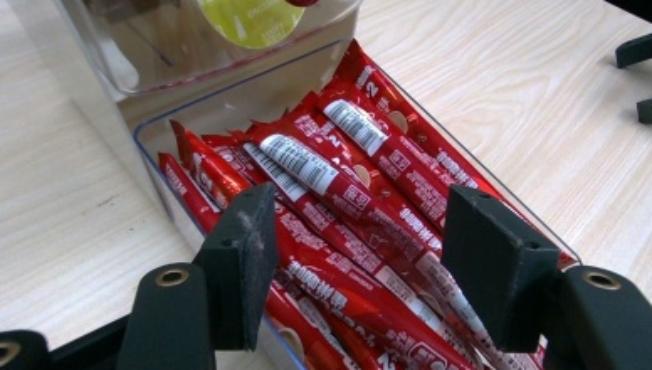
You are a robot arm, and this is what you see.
What distance separates the spot at 383,288 from the spot at 568,197 (inches)? Answer in JSON. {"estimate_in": 7.8}
What depth would a depth sensor at the camera report for the spot at 646,264 (inches)? Answer in JSON. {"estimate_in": 9.1}
Depth to the spot at 383,288, please. In inches, please. Answer in JSON. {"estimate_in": 5.2}
How far do you reckon the spot at 558,71 is from the spot at 646,264 (inches)? Answer in JSON. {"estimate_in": 8.0}
Does the spot at 315,115 or the spot at 568,197 sit farther from the camera? Answer in JSON. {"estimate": "spot at 568,197"}
Pick the nearer of the spot at 558,71 and the spot at 165,206. Answer in JSON. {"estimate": "spot at 165,206"}
